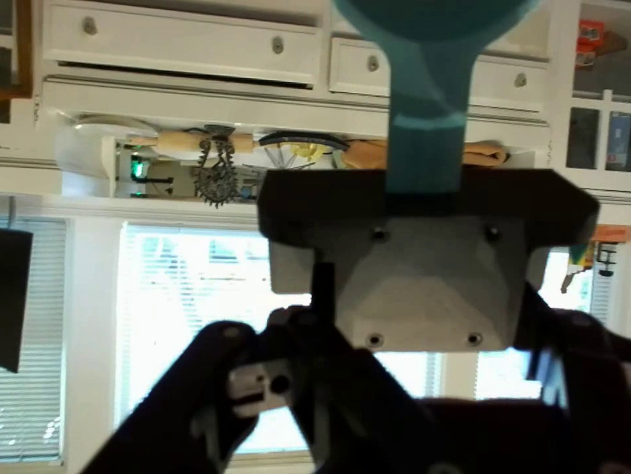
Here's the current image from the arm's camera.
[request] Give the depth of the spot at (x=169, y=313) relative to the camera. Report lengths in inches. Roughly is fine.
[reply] I'd estimate 65 inches.
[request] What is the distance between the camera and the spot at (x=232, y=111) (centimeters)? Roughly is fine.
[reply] The camera is 123 centimeters from the spot at (x=232, y=111).
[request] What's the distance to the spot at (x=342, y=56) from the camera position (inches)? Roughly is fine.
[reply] It's 48 inches away.
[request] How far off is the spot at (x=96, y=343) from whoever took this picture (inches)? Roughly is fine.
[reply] About 64 inches from the camera.
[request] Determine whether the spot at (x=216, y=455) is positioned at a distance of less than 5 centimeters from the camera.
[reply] no
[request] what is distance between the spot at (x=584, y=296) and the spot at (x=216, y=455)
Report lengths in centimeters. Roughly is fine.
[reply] Around 211 centimeters, point to point.
